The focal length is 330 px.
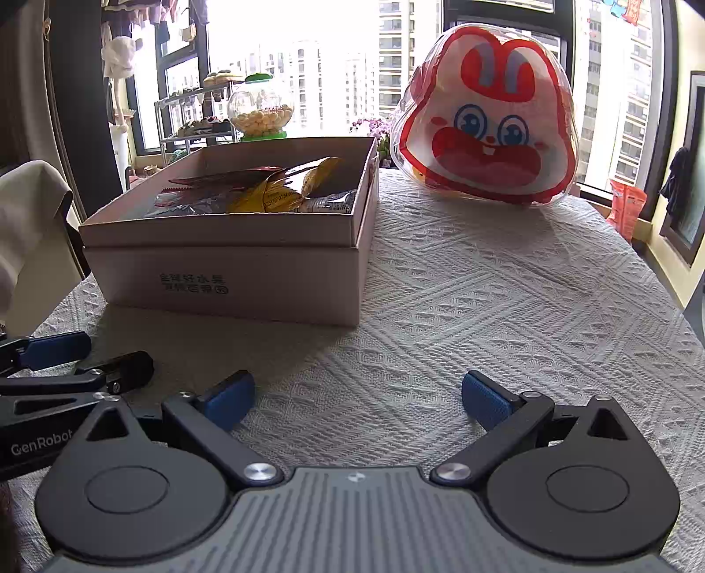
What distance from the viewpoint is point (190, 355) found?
0.163m

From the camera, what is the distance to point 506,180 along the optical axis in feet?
0.996

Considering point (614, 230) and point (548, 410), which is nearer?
point (548, 410)

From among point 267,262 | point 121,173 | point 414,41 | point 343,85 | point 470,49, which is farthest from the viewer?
point 343,85

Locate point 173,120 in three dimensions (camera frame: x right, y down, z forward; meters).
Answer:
(-1.741, -1.699, 2.421)

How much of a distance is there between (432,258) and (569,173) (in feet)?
0.675

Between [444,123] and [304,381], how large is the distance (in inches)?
10.96

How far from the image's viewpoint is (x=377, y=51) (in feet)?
5.202

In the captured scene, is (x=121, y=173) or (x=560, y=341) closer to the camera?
(x=560, y=341)

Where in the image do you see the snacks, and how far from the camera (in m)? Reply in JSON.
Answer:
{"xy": [282, 192], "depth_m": 0.196}

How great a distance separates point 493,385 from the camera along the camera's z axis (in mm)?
104

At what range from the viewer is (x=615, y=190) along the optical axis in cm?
126.9

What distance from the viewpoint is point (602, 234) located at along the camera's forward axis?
0.953 ft

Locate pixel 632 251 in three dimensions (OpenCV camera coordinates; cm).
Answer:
(30.2, -5.3, 26.5)

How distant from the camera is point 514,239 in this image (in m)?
0.267

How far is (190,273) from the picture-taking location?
0.550ft

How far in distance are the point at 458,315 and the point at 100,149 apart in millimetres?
1238

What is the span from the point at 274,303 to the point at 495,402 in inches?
4.95
